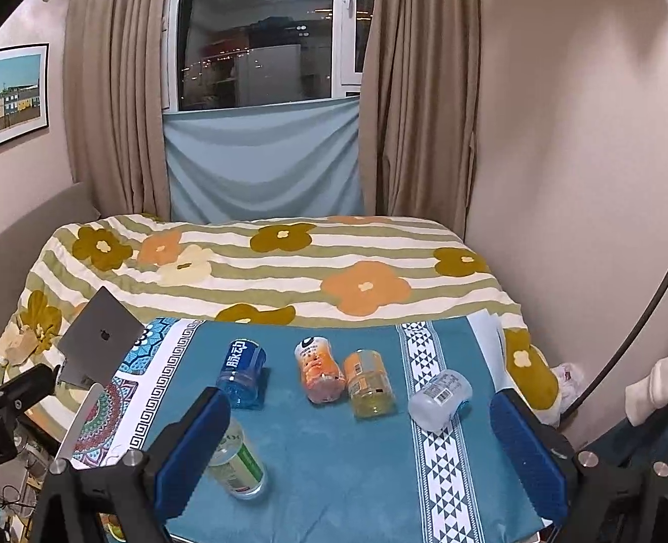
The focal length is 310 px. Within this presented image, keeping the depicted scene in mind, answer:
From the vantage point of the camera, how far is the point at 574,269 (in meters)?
0.734

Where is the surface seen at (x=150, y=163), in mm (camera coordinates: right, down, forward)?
(-993, -604, 1407)

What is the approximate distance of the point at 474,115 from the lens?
1278 mm

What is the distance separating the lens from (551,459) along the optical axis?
5.7 cm

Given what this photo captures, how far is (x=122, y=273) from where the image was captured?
1085 millimetres

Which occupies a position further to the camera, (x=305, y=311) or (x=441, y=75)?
(x=441, y=75)

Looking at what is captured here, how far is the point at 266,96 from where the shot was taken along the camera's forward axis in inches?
56.94

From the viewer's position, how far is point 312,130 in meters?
1.513

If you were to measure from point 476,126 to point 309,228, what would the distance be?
95.8 centimetres

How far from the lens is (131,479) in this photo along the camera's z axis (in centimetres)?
5.2

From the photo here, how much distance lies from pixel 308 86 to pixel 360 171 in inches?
21.69

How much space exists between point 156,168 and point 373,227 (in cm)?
121.1

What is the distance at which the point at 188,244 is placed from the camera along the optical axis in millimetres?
1245

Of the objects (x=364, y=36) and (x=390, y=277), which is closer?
(x=390, y=277)

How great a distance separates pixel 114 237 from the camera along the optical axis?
4.007ft

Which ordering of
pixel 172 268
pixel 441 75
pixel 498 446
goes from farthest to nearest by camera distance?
pixel 441 75 > pixel 172 268 > pixel 498 446

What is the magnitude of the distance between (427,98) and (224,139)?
1047 millimetres

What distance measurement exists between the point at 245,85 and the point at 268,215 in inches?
30.05

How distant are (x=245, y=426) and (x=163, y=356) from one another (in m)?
0.233

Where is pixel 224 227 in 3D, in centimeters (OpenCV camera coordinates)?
(-50.0, -20.8, 136.3)

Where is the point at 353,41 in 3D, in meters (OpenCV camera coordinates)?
(0.070, -1.190, 1.284)

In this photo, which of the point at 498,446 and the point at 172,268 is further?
the point at 172,268

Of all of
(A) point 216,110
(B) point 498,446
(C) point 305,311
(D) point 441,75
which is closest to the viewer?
(B) point 498,446
